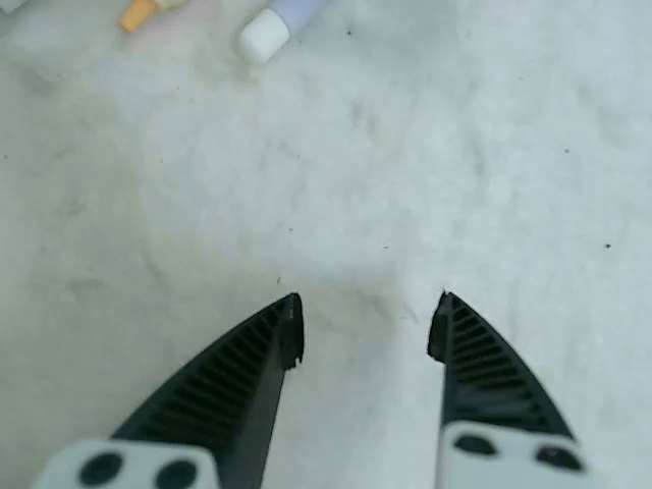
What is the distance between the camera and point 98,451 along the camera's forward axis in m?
0.076

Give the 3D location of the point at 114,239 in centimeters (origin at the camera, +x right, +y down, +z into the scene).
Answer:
(-7.6, -0.2, 15.9)

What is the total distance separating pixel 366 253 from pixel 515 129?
0.252ft

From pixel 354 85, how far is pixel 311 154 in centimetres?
3.2

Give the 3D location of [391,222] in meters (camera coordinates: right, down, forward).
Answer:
(0.021, -0.008, 0.169)

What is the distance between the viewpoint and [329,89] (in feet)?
0.568

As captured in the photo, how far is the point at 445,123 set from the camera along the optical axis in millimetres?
176

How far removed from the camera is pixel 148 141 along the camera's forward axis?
16.5 centimetres

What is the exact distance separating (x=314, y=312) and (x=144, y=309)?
5.8cm

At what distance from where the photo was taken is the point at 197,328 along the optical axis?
15.7 cm

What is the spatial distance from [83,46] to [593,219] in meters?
0.201

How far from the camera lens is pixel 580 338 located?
0.562 ft

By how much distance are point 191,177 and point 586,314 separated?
0.154 metres

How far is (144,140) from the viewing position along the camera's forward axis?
0.165m

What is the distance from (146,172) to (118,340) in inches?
2.31

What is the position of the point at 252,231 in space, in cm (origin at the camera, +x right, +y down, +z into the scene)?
(-3.0, -0.5, 16.3)

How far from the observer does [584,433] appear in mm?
168

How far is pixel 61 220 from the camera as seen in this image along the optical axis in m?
0.158
